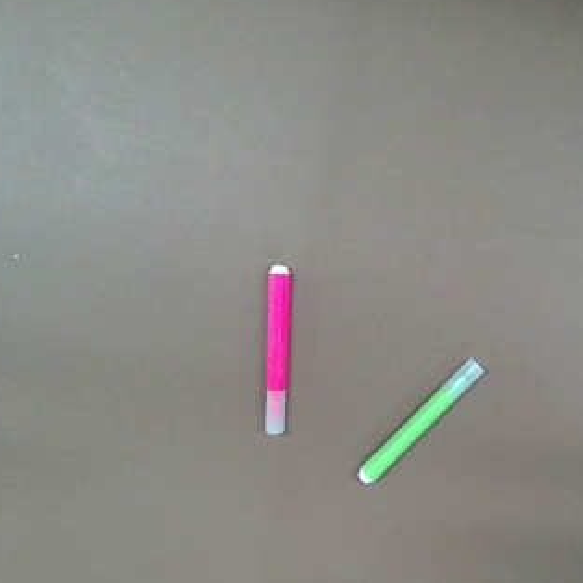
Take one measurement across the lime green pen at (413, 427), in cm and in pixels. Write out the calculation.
Actual size ≈ 13.2 cm
Edge pixels: (362, 479), (478, 363)
Size in the image = √((478 - 362)² + (479 - 363)²) = 164 px
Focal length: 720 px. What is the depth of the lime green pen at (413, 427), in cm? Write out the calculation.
Depth = focal length · actual size / size in the image = 720 · 13.2 / 164 = 58.0 cm
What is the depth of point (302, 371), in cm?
57.2
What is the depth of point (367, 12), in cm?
52.8
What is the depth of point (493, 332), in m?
0.57
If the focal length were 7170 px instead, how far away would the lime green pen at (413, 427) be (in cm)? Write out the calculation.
Depth = focal length · actual size / size in the image = 7170 · 13.2 / 164 = 577.1 cm
